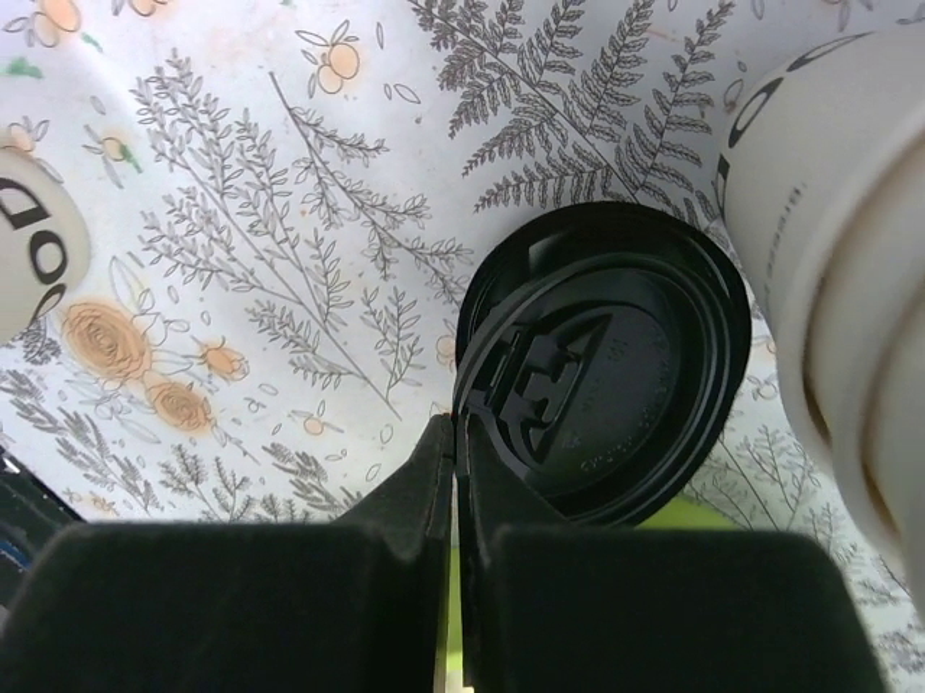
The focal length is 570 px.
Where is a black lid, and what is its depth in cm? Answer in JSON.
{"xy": [604, 331], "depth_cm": 16.4}
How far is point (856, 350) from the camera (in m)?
0.071
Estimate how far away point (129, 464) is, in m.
0.286
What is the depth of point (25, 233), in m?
0.191
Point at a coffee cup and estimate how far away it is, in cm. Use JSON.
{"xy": [44, 231], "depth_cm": 19.9}
